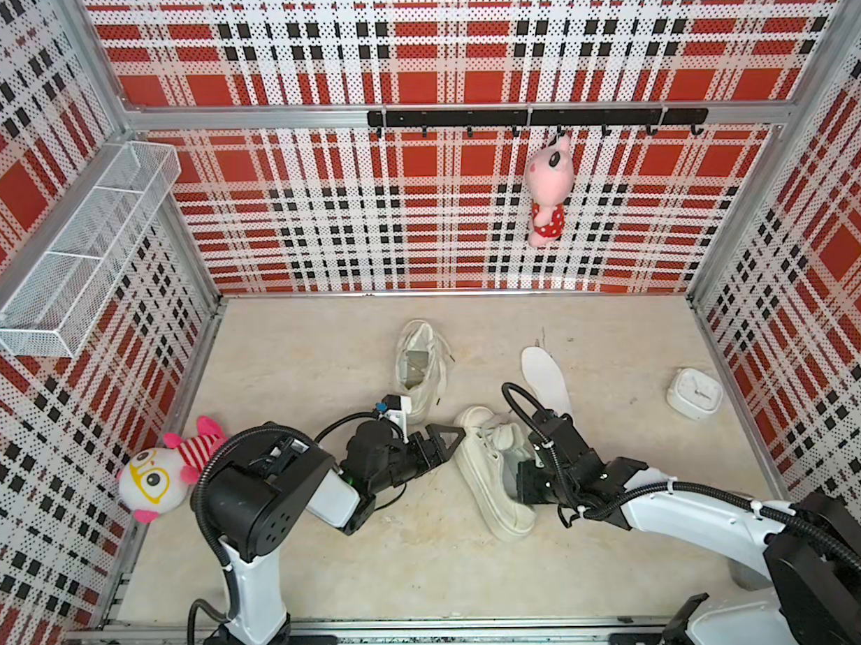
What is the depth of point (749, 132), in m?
0.96
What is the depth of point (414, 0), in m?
0.79
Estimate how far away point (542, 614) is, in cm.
79.7
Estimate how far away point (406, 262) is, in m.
1.24
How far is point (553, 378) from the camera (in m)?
1.08
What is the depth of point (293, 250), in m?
1.20
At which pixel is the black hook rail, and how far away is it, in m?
(469, 118), 0.894 m
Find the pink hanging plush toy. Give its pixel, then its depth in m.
(550, 170), 0.921 m
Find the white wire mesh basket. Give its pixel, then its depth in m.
(78, 267), 0.753 m
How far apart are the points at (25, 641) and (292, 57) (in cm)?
95.6
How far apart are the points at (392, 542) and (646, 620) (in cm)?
42.3
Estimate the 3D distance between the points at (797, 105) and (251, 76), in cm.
94.5
